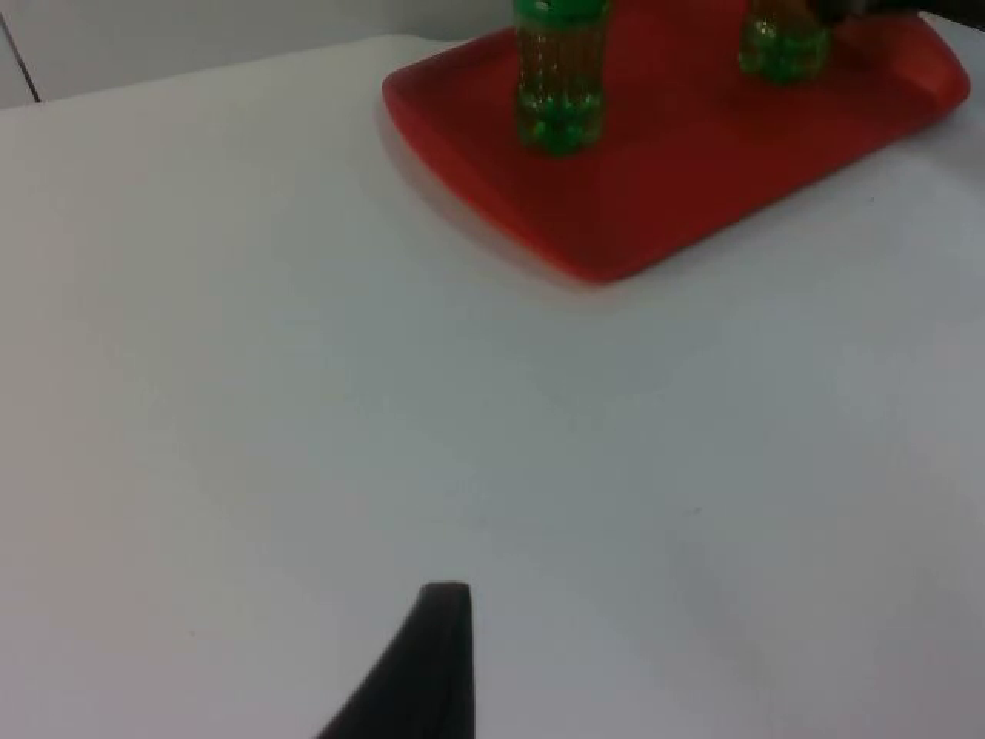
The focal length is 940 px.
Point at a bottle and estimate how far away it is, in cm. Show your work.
Pixel: (559, 31)
Edges: (519, 77), (601, 77)
Apparent size = 601 - 519 = 82 px
Physical size ≈ 5.2 cm
Depth = focal length * physical size / apparent size = 940 * 5.2 / 82 = 59.6 cm
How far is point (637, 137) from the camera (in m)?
0.649
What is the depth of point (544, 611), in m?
0.429
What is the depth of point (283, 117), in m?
0.675
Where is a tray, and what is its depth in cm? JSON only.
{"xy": [705, 142], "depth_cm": 64.5}
